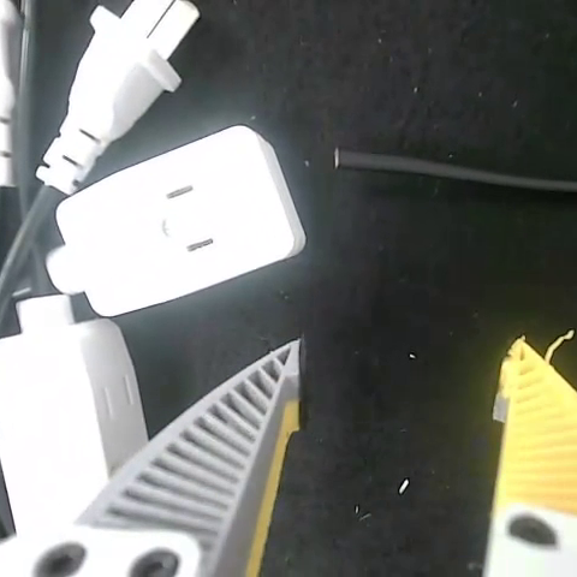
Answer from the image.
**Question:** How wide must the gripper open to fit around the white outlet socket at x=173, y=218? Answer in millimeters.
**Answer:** 30 millimeters.

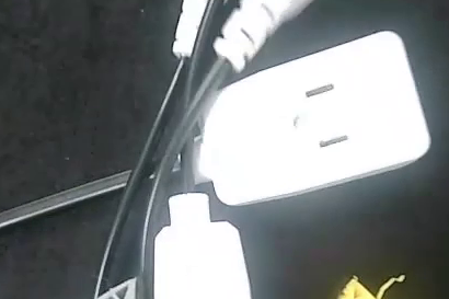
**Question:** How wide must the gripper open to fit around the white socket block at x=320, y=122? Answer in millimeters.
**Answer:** 29 millimeters.

